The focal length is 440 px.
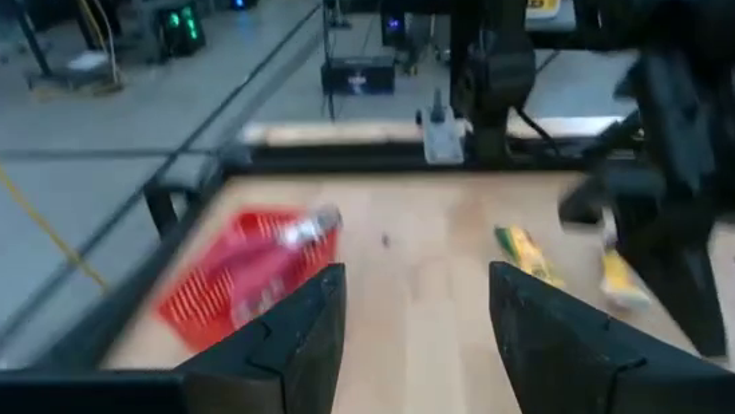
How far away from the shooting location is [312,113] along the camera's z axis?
2709 millimetres

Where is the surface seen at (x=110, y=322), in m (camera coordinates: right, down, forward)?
(-0.230, 0.103, 0.389)

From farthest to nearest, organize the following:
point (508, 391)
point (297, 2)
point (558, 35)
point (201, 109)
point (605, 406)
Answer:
point (297, 2) > point (201, 109) > point (558, 35) > point (508, 391) > point (605, 406)

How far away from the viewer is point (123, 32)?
361.3cm

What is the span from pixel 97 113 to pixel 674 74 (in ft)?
11.733

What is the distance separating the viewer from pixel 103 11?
11.548 feet

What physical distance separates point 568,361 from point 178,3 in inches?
164.94

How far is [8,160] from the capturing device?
103.14 inches

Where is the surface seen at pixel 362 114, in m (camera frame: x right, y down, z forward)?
(-0.031, -0.556, 2.607)

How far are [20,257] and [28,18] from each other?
278.9cm

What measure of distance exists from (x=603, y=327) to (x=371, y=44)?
324.1 centimetres

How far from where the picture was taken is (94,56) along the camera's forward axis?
3484 mm

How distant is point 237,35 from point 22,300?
3.543 metres

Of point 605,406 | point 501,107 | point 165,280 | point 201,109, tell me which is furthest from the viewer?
point 201,109

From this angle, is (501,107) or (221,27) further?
(221,27)

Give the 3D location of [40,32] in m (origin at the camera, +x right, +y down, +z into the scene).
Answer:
(-2.868, -1.530, 3.798)

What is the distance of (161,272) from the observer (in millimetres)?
456

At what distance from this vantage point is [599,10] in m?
0.294

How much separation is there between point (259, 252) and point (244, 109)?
2.717 meters

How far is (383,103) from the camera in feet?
8.899

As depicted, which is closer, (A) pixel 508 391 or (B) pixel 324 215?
(A) pixel 508 391

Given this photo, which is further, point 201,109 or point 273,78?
point 273,78

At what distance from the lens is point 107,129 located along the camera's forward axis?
2821 mm
